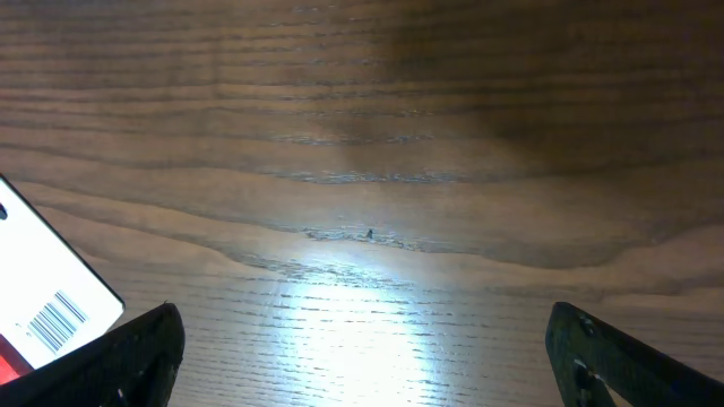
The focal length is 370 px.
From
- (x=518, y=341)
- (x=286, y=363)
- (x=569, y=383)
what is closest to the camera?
(x=569, y=383)

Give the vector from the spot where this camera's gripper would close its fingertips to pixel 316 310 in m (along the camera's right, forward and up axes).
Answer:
(-0.020, 0.079, -0.016)

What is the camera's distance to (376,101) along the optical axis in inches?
5.96

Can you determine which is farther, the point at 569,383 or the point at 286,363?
the point at 286,363

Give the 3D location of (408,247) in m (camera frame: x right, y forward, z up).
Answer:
(0.022, 0.159, -0.020)

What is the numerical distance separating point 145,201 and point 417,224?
0.135 m

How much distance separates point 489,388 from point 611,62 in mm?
141

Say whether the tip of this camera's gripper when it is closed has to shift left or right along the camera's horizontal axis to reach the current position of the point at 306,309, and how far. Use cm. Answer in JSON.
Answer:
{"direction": "left", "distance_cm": 2.5}

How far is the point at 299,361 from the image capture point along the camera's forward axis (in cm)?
18.0

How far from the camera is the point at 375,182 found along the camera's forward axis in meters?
0.157

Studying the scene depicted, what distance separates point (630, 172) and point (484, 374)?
4.02 inches

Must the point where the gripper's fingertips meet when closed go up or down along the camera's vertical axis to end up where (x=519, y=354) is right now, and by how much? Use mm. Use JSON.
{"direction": "down", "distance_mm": 31}

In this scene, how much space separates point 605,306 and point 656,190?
0.049 metres

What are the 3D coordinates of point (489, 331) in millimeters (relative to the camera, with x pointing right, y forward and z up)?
(56, 158, -56)

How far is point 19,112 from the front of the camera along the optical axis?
18.9 cm

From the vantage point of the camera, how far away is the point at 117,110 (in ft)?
0.581

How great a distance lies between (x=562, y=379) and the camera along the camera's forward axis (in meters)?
0.088

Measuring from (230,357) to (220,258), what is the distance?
54mm

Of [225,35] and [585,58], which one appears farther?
[225,35]

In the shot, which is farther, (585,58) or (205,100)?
(205,100)

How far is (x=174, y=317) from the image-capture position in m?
0.093

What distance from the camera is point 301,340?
0.583 feet

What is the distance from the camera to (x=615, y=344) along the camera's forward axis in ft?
0.233

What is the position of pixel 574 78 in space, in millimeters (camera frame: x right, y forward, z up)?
(80, 135, 46)

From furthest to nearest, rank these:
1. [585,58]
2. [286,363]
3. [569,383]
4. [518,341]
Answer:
[286,363]
[518,341]
[585,58]
[569,383]

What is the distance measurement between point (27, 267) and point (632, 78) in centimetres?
30.0

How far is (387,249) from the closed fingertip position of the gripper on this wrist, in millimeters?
69
